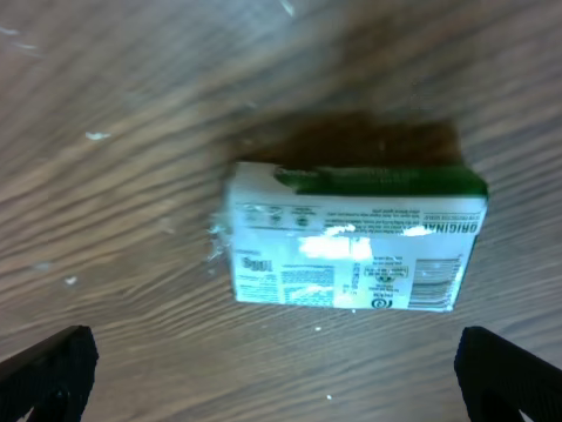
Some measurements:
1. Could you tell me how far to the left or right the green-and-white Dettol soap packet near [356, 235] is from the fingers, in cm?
2.9 centimeters right
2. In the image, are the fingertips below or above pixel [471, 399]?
above
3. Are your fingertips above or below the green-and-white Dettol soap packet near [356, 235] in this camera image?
below
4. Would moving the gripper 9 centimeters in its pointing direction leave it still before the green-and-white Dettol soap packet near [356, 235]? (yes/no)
no
